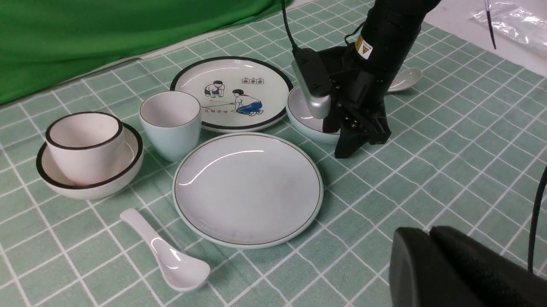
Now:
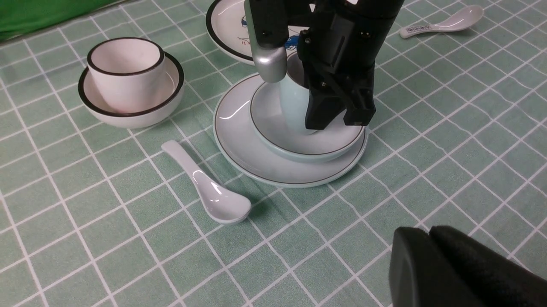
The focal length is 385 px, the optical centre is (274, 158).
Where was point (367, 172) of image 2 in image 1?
[324, 228]
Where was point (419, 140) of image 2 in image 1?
[371, 194]
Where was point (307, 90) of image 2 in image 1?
moved
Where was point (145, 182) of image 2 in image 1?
[103, 253]
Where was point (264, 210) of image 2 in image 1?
[225, 274]
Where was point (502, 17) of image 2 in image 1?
[440, 76]
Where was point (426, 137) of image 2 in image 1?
[377, 190]
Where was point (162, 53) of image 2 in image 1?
[121, 124]
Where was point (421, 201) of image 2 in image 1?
[377, 254]
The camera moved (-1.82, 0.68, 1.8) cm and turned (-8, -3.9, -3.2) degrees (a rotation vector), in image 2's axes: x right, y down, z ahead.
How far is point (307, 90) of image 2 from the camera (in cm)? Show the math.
Match in image 1: it moved, so can't triangulate
Depth by eye ≈ 37.2 cm
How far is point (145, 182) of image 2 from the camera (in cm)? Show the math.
Match in image 1: (103, 253)
Lens distortion: small
Without the rotation = (103, 253) rotated by (8, 3.9, 3.2) degrees = (134, 187)
Parallax in x = 134 − 145 = -11 px
Pixels from centre = 134 − 274 = -140 px
Depth = (focal length × move right − pixels from centre × move ahead) ÷ parallax = (385 × (-1.82) − (-140) × 1.8) ÷ (-11) = (-700.7 − (-252)) ÷ (-11) = -448.7 ÷ (-11) = 40.8 cm
